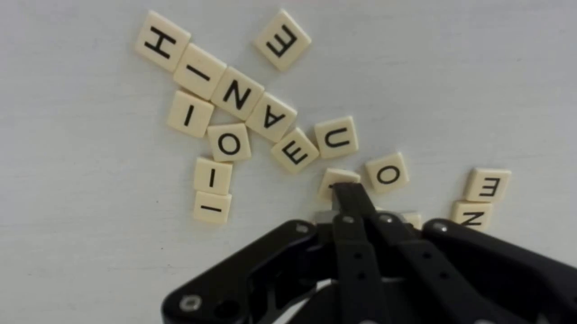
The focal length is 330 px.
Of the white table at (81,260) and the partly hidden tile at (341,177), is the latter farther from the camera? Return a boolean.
false
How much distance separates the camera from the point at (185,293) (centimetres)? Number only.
8.8
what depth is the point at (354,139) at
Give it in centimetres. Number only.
16.3
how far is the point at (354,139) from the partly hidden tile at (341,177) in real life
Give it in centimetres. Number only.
2.2
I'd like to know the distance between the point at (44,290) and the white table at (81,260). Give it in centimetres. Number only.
4.0
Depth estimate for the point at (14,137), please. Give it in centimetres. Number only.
16.5
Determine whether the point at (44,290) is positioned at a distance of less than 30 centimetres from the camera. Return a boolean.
true
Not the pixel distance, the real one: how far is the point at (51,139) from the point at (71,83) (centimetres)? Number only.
3.4
